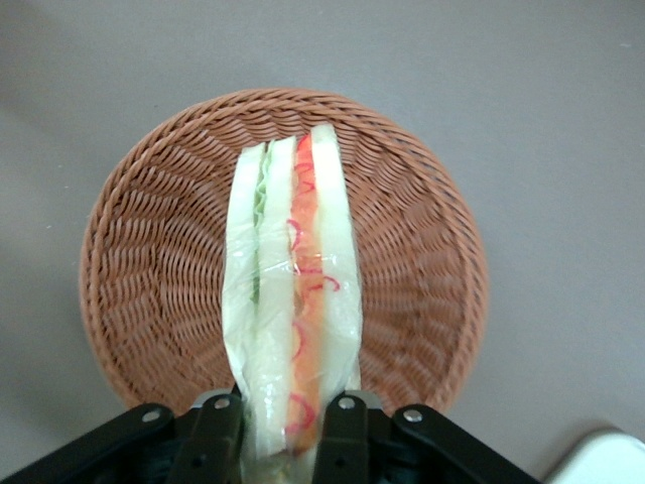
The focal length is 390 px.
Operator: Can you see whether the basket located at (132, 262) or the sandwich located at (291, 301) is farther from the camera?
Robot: The basket
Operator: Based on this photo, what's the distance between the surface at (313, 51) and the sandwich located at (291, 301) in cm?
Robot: 24.2 centimeters
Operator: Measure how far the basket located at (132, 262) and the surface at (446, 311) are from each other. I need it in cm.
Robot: 24.5 centimeters
